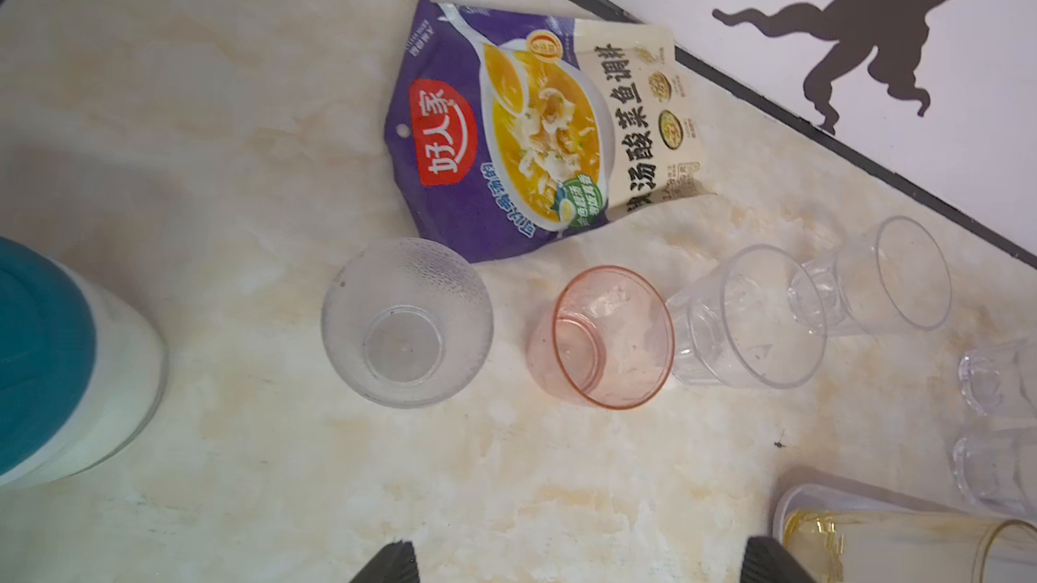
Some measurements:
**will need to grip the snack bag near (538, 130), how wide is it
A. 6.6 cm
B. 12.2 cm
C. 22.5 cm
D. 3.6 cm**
C

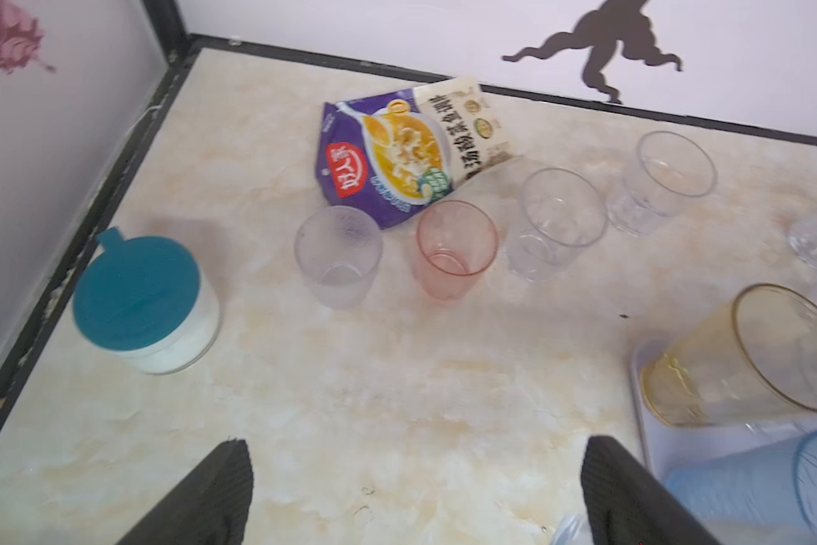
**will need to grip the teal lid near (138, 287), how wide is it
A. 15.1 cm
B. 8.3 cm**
B

